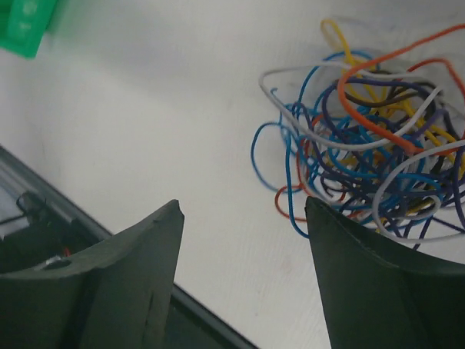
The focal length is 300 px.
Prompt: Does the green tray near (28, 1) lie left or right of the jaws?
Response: left

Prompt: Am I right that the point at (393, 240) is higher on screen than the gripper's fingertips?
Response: no

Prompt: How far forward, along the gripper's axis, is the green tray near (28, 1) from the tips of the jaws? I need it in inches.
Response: 8.4 in

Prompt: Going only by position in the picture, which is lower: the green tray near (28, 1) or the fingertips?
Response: the fingertips

